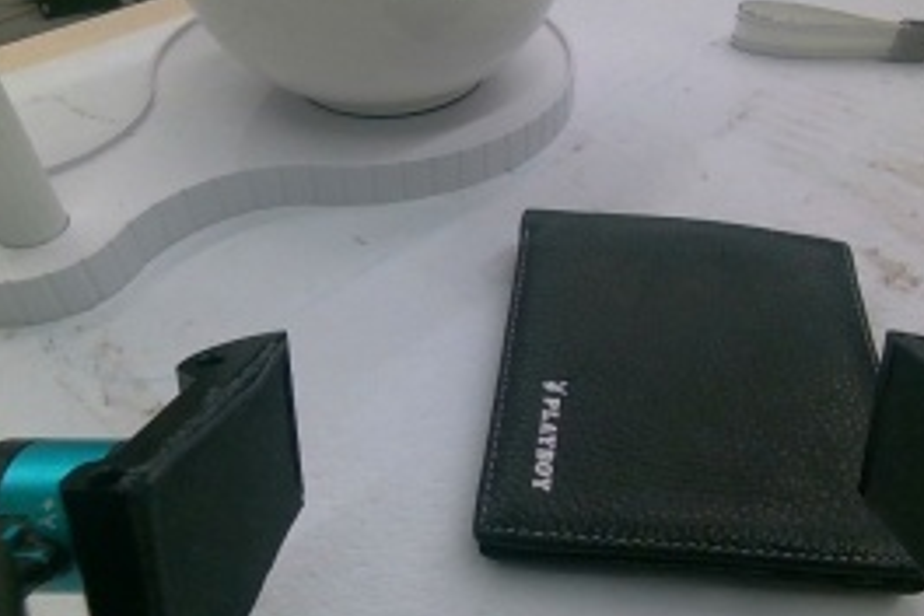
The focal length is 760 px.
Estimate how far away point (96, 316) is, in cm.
22.3
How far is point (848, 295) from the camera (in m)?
0.218
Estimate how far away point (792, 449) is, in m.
0.180
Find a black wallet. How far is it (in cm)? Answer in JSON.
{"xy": [687, 372], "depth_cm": 19.6}
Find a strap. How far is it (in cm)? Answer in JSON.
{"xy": [789, 29], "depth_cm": 34.7}
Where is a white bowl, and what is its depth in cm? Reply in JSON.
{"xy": [376, 26], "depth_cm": 22.9}
